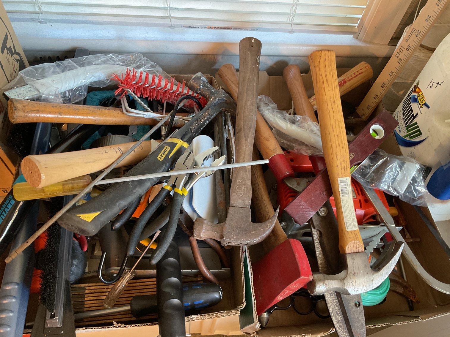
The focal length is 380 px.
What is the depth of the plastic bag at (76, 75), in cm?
61.3
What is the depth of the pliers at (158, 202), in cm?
56.2
